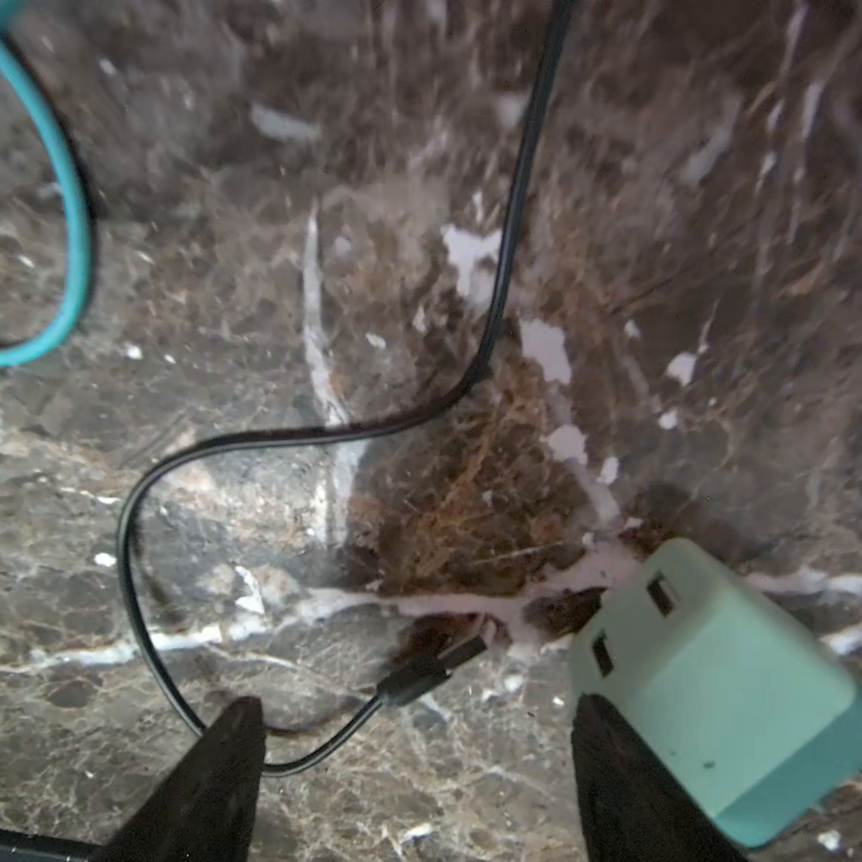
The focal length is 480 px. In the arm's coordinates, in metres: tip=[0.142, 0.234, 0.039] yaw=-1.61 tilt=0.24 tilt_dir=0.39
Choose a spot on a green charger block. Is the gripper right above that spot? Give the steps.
Green charger block: at (739, 698)
Where the gripper would land: (429, 628)
Gap right in the image ~ 0.061 m
Gap up in the image ~ 0.007 m, after correcting for the viewing angle (in raw pixels, the point is below the landing spot)
Image right, in the arm's axes = (cos(yaw), sin(yaw)) = (cos(-1.61), sin(-1.61)) = (-0.039, -0.999)
Image up, in the arm's axes = (-sin(yaw), cos(yaw)) = (0.999, -0.039)
Move = gap right * image right + gap up * image up = 0.061 * (-0.039, -0.999) + 0.007 * (0.999, -0.039) = (0.005, -0.061) m
New position = tip + move = (0.142, 0.234) + (0.005, -0.061) = (0.147, 0.173) m
Length of the move = sqrt(0.005**2 + (-0.061)**2) = 0.061 m
Lined up (within 0.02 m)? 0.061 >= 0.02, so no
